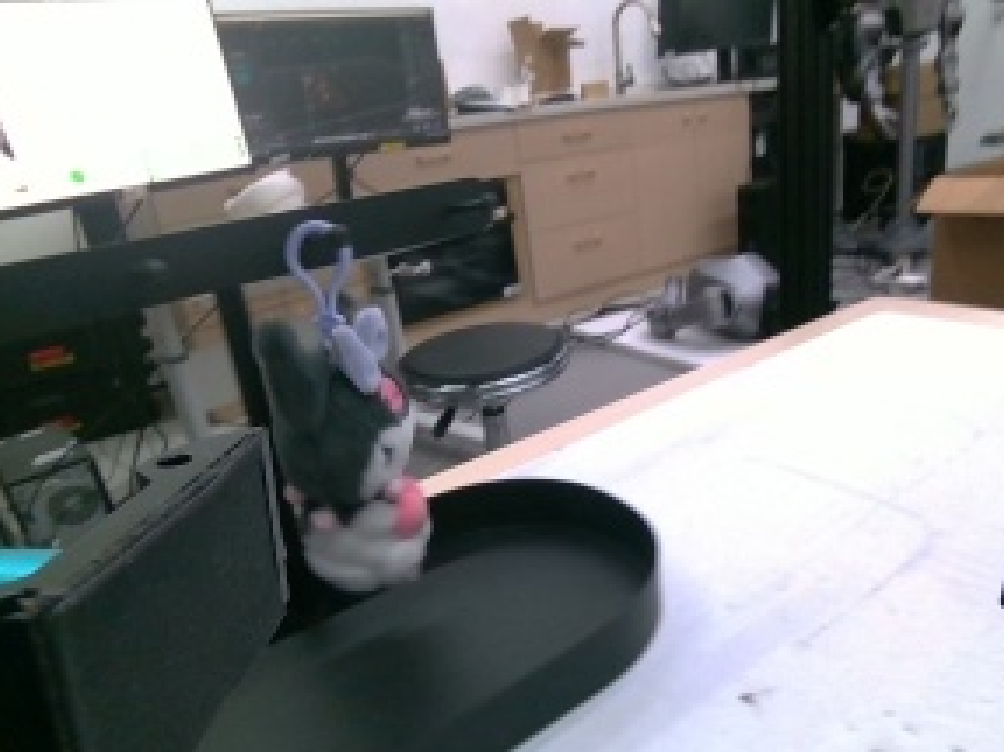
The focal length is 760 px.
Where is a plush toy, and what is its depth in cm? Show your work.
Pixel: (341, 407)
Endpoints: (303, 226), (376, 590)
Span in the image = √((376 - 303)² + (590 - 226)²) = 371 px
True span ≈ 16.9 cm
Distance = focal length × true span / span in the image = 760 × 16.9 / 371 = 34.6 cm
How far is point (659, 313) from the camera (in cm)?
285.9
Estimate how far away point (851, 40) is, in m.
3.40
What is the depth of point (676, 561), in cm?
39.1
